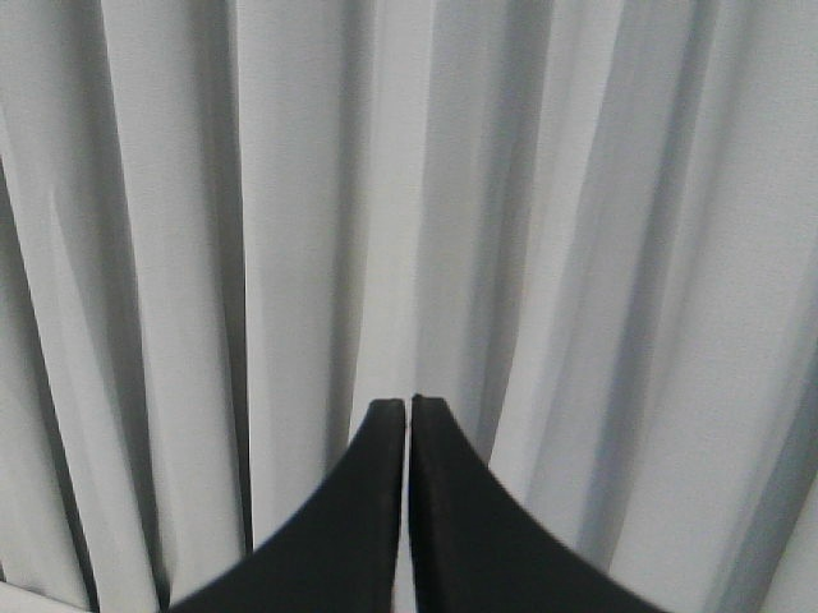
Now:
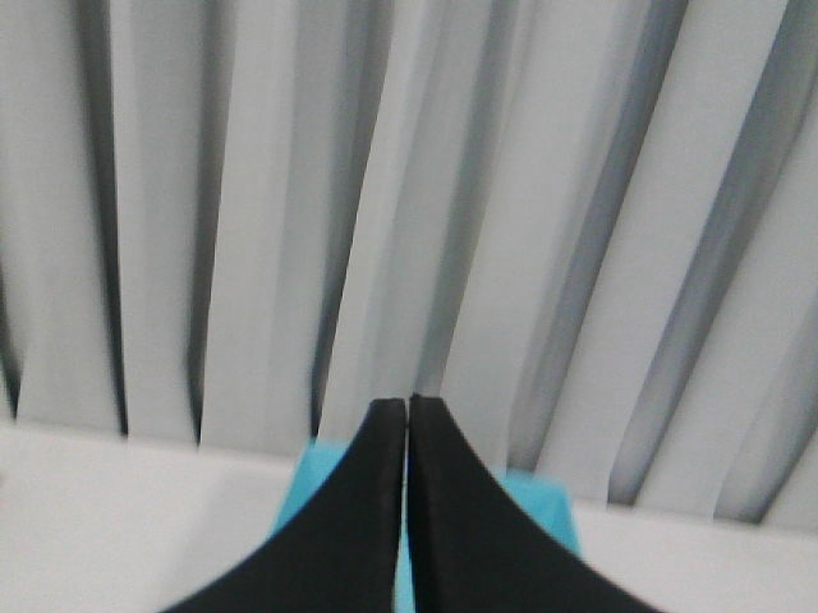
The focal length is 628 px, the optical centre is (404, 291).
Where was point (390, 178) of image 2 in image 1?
[514, 482]
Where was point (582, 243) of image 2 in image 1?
[745, 546]
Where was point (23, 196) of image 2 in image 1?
[171, 466]
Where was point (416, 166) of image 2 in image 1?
[543, 462]
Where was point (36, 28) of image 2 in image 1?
[180, 336]
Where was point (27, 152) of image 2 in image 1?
[174, 433]
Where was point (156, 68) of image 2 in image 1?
[285, 367]
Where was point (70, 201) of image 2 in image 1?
[211, 469]
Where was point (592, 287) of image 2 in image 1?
[760, 589]
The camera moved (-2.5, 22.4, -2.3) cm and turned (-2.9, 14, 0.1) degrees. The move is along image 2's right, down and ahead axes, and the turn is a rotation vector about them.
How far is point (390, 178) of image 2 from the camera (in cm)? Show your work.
Match in image 1: (514, 482)
Lens distortion: small
With the camera's turn undone = (514, 482) rotated by (2.9, -14, -0.1) degrees = (359, 445)
Disparity in y = 445 - 178 = 267 px
Pixels from centre = 445 - 291 = 154 px
Depth = (focal length * move down - pixels from centre * move ahead) / disparity = (628 * 22.4 - 154 * (-2.3)) / 267 = (14067.2 - (-354.2)) / 267 = 14421.4 / 267 = 54.0 cm
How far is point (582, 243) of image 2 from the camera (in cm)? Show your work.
Match in image 1: (745, 546)
Lens distortion: small
With the camera's turn undone = (745, 546) rotated by (2.9, -14, -0.1) degrees = (563, 488)
Disparity in y = 488 - 243 = 245 px
Pixels from centre = 488 - 291 = 197 px
Depth = (focal length * move down - pixels from centre * move ahead) / disparity = (628 * 22.4 - 197 * (-2.3)) / 245 = (14067.2 - (-453.1)) / 245 = 14520.3 / 245 = 59.3 cm
